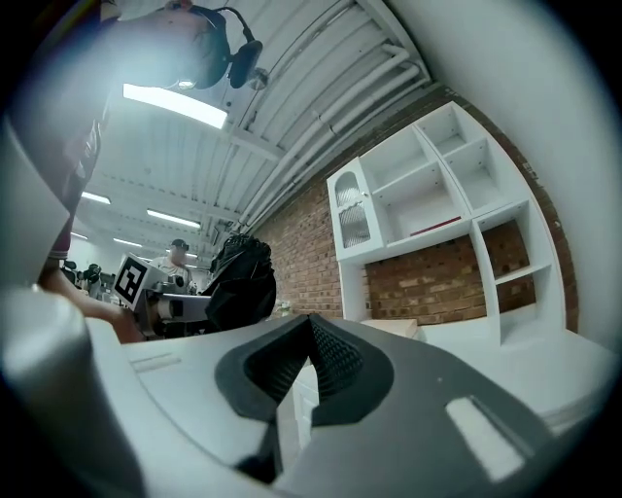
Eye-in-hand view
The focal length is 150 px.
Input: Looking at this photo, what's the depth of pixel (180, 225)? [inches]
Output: 127.1 inches.
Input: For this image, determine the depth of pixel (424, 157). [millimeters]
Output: 749 millimeters.
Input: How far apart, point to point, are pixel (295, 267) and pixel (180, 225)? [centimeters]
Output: 384.7 centimeters.
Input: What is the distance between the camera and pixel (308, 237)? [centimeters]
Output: 163.1 centimeters.
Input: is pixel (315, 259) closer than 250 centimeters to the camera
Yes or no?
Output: Yes.
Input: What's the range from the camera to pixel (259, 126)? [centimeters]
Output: 141.6 centimeters.
